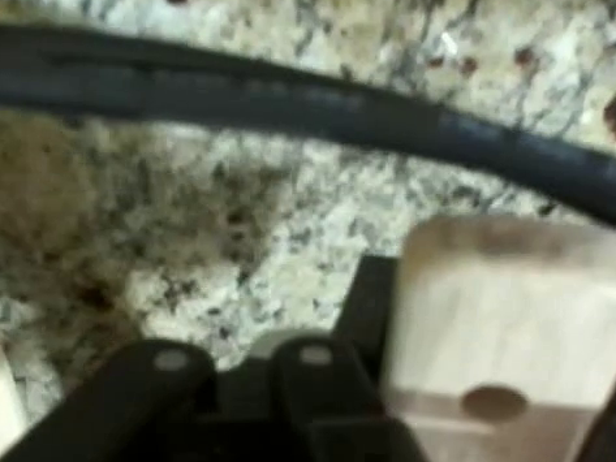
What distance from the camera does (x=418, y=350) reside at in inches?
4.52

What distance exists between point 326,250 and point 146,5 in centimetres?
7.8

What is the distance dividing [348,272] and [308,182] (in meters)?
0.032

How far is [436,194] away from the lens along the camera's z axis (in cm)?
21.9

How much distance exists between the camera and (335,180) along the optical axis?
20.9 cm

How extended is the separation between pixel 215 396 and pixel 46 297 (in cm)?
10.4

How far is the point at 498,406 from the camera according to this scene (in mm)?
119

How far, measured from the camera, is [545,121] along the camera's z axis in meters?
0.213

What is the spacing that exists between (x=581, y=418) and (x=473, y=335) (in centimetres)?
1.5

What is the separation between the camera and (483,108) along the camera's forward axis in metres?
0.205

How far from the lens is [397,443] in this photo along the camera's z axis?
10.1 centimetres

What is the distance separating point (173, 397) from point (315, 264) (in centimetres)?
11.2

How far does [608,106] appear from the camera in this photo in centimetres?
21.4

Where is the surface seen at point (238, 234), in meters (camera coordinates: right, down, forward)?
(-0.016, 0.001, 0.212)

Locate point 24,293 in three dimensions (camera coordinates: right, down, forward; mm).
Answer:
(-63, 14, 208)

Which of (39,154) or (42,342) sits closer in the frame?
(39,154)

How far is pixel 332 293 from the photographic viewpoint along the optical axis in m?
0.234

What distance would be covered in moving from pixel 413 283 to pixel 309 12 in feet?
0.275

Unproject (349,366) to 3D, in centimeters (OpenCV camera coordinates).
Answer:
(0.5, 1.7, 12.3)
